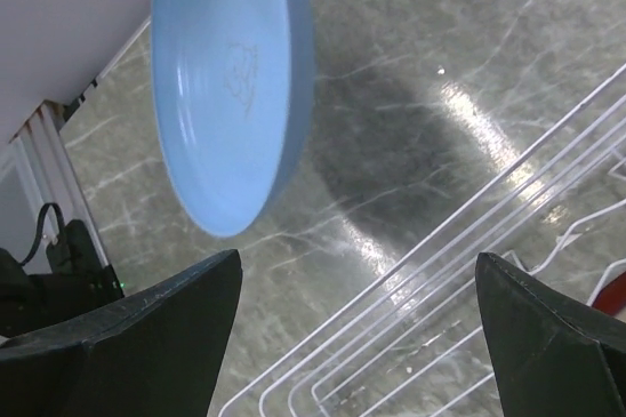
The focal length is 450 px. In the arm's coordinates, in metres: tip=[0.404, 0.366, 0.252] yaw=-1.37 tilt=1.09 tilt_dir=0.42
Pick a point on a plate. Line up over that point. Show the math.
Plate: pixel (232, 56)
Where the gripper would land: (483, 274)
Offset right in the image ≈ -0.120 m
Offset up in the image ≈ 0.134 m
Image right, in the arm's axes = (cos(yaw), sin(yaw)) = (cos(-1.37), sin(-1.37)) = (0.199, -0.980)
Image up, in the arm's axes = (-sin(yaw), cos(yaw)) = (0.980, 0.199)
Move = offset right × image right + offset up × image up = -0.120 × (0.199, -0.980) + 0.134 × (0.980, 0.199) = (0.107, 0.144) m
Target = tip + move = (0.404, 0.366) + (0.107, 0.144) = (0.511, 0.510) m
Length of the move = √(0.107² + 0.144²) = 0.179 m
Lined up already (within 0.02 m)? 0.179 ≥ 0.02, so no
